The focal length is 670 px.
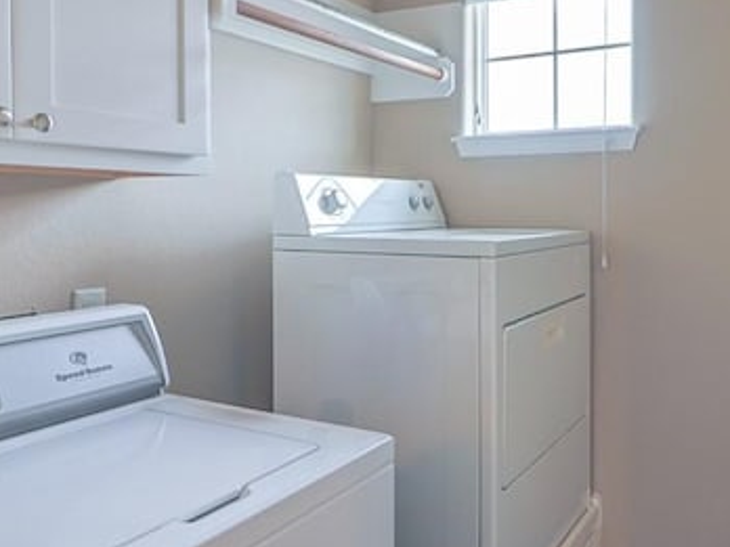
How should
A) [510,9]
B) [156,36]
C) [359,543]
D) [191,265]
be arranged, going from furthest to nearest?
[510,9] > [191,265] > [156,36] > [359,543]

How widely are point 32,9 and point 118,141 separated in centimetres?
25

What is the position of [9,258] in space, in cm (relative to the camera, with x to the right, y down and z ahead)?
(-71, -3, 150)

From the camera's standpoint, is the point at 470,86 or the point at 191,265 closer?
the point at 191,265

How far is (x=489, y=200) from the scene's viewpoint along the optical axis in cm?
229

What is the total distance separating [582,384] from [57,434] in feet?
4.64

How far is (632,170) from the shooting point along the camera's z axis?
2013 mm

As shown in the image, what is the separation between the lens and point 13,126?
1.15 meters

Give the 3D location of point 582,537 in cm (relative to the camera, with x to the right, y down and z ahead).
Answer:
(67, 81, 201)

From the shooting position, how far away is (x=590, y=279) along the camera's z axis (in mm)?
2090

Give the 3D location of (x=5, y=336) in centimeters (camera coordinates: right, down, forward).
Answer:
(-62, 11, 131)

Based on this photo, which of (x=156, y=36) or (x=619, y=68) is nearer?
(x=156, y=36)

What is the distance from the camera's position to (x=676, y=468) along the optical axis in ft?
6.57

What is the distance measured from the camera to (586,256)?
203 centimetres

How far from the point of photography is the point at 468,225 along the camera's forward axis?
2336 mm

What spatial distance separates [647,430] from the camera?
2044 millimetres

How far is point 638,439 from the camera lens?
2.06m

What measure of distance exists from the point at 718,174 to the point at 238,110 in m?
1.43

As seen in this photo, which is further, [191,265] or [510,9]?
[510,9]

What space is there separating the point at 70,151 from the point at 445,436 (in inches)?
38.1

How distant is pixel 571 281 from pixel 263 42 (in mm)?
1144

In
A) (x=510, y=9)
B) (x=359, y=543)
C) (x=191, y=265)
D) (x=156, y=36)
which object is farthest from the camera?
(x=510, y=9)

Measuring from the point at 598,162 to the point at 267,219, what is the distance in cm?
106
